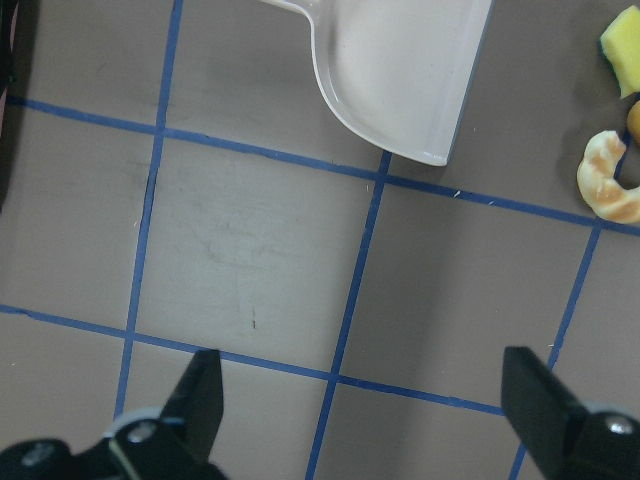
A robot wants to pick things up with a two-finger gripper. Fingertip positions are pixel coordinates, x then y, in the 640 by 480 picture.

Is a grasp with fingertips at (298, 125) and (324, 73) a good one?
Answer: No

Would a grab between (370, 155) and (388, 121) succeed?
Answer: Yes

